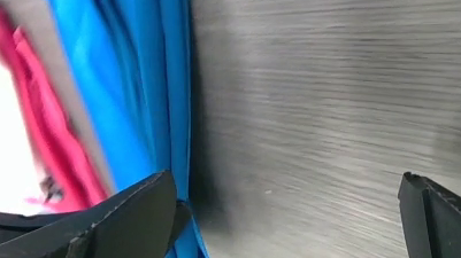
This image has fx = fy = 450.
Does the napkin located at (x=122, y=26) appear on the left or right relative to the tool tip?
Left, judging by the image.
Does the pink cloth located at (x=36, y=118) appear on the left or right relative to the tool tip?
Left, judging by the image.
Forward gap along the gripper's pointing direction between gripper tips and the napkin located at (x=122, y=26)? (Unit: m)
Something like 0.129 m.
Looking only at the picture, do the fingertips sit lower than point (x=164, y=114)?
Yes.
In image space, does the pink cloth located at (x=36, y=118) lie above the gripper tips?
Yes.
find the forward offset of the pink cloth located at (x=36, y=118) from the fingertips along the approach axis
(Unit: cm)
Something like 22.4 cm.
